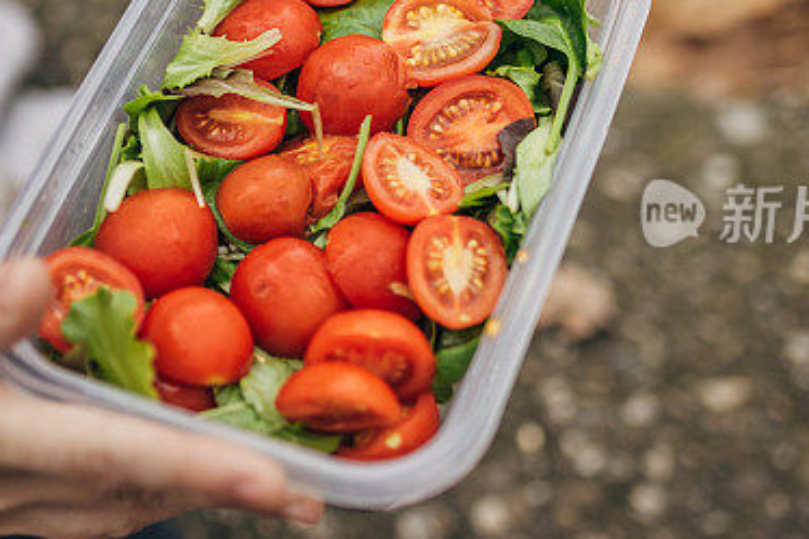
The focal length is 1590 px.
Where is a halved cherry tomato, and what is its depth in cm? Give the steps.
Position in the image: (468, 122)
Edges: (416, 141), (528, 98)
Apparent size = sqrt((528 - 416)^2 + (141 - 98)^2) = 120 px
True size ≈ 3.5 cm
Depth = focal length * true size / apparent size = 1590 * 3.5 / 120 = 46.4 cm
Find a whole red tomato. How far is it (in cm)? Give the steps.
Position in the image: (284, 295)
Edges: (277, 239), (293, 356)
Apparent size = sqrt((293 - 277)^2 + (356 - 239)^2) = 118 px
True size ≈ 3.2 cm
Depth = focal length * true size / apparent size = 1590 * 3.2 / 118 = 43.1 cm
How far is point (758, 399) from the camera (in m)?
0.671
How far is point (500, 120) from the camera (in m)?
0.453
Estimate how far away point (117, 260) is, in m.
0.435
